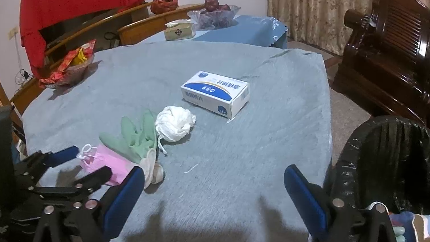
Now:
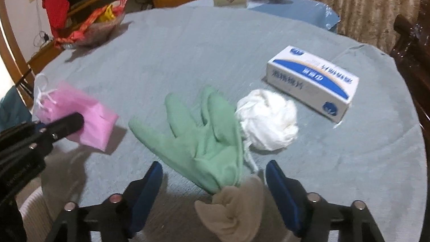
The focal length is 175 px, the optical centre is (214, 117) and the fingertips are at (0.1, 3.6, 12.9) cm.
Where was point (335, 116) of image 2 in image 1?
[227, 114]
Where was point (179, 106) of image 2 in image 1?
[128, 123]
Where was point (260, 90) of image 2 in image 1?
[169, 106]
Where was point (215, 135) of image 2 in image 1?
[145, 137]
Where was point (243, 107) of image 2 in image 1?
[158, 118]
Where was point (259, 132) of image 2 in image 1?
[163, 130]
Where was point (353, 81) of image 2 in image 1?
[240, 87]
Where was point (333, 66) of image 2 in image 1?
[228, 79]
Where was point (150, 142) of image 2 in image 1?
[111, 145]
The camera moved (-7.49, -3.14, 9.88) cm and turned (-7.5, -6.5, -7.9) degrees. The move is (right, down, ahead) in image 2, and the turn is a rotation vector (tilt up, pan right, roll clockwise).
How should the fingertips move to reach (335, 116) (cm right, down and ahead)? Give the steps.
Match in image 1: (227, 114)
Lens distortion: too large to triangulate
Depth by eye: about 15.0 cm
Right of the camera: about 12.6 cm
Down from the camera: about -0.1 cm
Offset = (right, down, depth) - fingertips = (12.6, -0.1, 15.0) - (0.1, 3.6, 12.9) = (12.5, -3.7, 2.1) cm
Is that point where the fingertips would close? no
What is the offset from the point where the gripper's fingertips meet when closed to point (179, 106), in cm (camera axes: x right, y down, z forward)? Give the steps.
Match in image 1: (128, 123)
Lens distortion: too large to triangulate
Depth by eye: about 17.9 cm
Right of the camera = (x - centre x) * depth / focal length = (179 - 214) * 17.9 / 175 = -3.6 cm
Down from the camera = (y - centre y) * depth / focal length = (106 - 117) * 17.9 / 175 = -1.1 cm
Offset = (right, down, depth) - fingertips = (-3.6, -1.1, 17.9) - (0.1, 3.6, 12.9) = (-3.7, -4.7, 5.0) cm
Is that point where the fingertips would close? no
